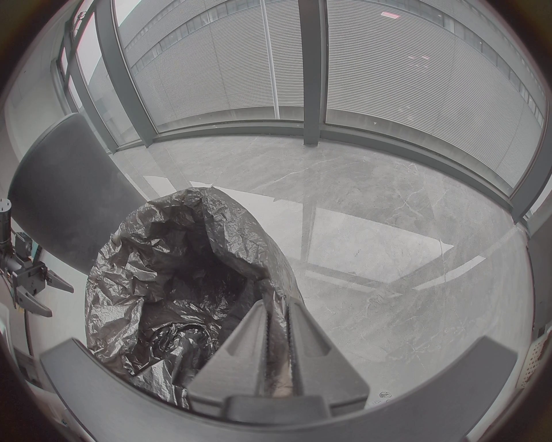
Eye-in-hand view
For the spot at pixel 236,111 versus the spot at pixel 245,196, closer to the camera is the spot at pixel 245,196.
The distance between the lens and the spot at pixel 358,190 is 0.430 meters.
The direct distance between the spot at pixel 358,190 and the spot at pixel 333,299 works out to 0.336 meters.
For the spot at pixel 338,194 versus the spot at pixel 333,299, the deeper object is the spot at pixel 338,194.
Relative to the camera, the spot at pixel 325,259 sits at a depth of 0.323 meters.
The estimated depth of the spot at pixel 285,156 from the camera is 0.591 meters.
